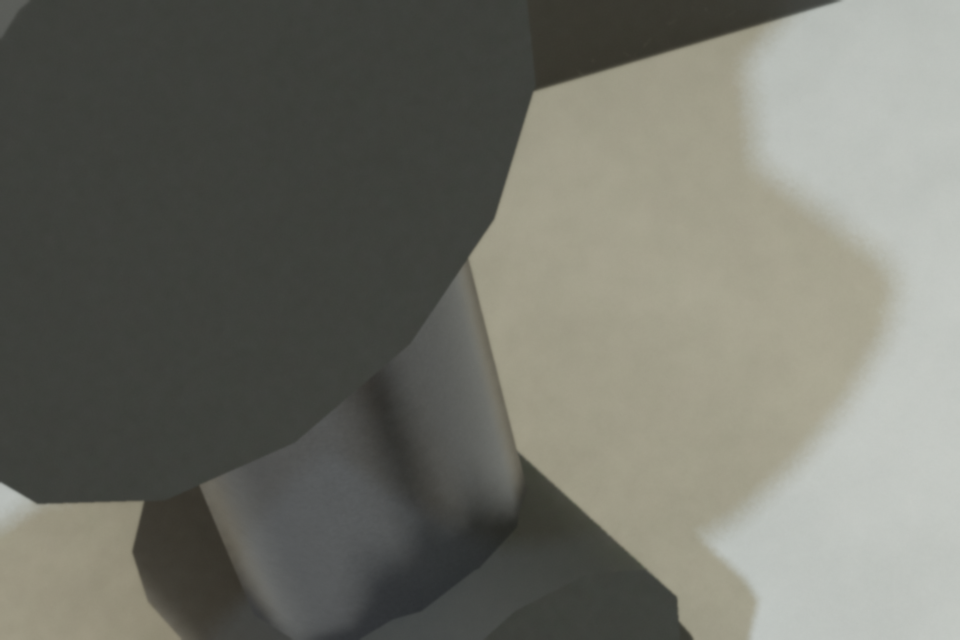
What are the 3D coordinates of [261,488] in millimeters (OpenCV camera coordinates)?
(-43, 33, 497)

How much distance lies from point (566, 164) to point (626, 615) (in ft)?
0.870

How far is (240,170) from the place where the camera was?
0.939ft

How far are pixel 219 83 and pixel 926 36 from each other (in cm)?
53.5

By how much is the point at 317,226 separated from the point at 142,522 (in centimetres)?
29.2

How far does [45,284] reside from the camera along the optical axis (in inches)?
10.90

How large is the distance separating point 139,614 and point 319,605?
0.230m

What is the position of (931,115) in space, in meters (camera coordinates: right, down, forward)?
(0.135, -0.061, 0.765)

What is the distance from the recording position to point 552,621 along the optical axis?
535mm

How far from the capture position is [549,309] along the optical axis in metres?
0.765

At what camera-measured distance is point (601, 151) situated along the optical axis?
0.793 meters

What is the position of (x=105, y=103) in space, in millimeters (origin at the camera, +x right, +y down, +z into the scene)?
(-39, -23, 268)

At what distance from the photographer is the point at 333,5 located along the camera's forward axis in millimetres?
281

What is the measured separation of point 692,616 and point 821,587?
3.6cm

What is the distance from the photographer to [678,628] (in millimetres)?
572

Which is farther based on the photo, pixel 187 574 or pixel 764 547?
pixel 764 547

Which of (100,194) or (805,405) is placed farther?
(805,405)

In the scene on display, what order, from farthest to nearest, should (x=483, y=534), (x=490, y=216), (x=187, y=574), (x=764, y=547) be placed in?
(x=764, y=547), (x=187, y=574), (x=483, y=534), (x=490, y=216)

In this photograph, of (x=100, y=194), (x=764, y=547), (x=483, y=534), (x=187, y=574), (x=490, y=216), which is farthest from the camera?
(x=764, y=547)

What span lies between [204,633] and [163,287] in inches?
11.46

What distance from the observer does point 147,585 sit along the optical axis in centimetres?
59.1

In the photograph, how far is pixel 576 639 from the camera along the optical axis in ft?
1.790
